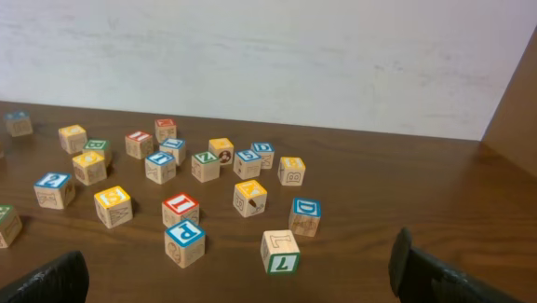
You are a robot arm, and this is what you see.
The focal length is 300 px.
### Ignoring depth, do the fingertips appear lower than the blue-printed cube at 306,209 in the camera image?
Yes.

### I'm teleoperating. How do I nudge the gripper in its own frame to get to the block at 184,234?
In the end effector's own frame, reaching the block at 184,234 takes a move of 0.051 m to the left, 0.110 m down and 0.166 m forward.

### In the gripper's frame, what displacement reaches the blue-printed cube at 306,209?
The gripper should go 0.079 m to the right, 0.116 m down and 0.222 m forward.

